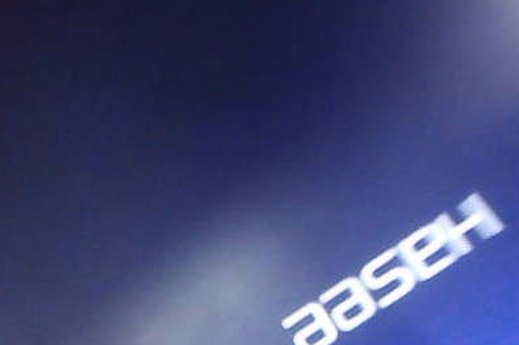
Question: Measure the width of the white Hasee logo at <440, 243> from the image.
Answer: 1.3 cm

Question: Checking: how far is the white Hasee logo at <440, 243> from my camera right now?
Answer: 16.4 cm

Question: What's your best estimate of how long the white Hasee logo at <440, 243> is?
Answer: 6.4 cm

